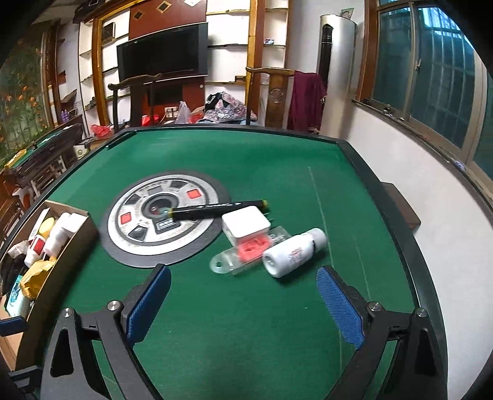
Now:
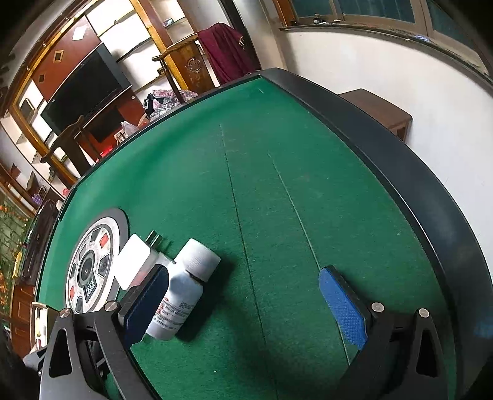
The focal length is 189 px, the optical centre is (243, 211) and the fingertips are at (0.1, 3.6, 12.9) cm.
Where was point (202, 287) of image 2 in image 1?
[312, 255]
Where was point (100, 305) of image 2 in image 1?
[183, 241]
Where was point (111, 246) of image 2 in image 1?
[206, 202]
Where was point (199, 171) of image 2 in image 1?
[293, 191]
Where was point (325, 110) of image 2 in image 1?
[378, 195]
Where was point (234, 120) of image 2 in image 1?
[319, 170]
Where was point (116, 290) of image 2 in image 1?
[211, 236]
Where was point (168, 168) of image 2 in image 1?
[263, 174]
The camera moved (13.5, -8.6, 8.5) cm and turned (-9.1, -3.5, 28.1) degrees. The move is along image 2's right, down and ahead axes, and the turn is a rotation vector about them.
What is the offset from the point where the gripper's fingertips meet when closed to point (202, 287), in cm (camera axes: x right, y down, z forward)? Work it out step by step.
In image 1: (312, 255)
Lens distortion: too large to triangulate
Estimated depth: about 13.5 cm
Right of the camera: about -3.1 cm
Down from the camera: about 5.8 cm
From the fingertips = (right, down, depth) - fingertips = (-3.1, 5.8, 13.5) - (0.1, 3.6, 12.9) = (-3.2, 2.2, 0.6) cm
Would the fingertips close on that exact spot? no
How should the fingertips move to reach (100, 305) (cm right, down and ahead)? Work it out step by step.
In image 1: (183, 241)
Lens distortion: too large to triangulate
Estimated depth: about 16.8 cm
Right of the camera: about -18.4 cm
Down from the camera: about 12.0 cm
From the fingertips = (right, down, depth) - fingertips = (-18.4, 12.0, 16.8) - (0.1, 3.6, 12.9) = (-18.5, 8.4, 3.9) cm
Would the fingertips close on that exact spot? no
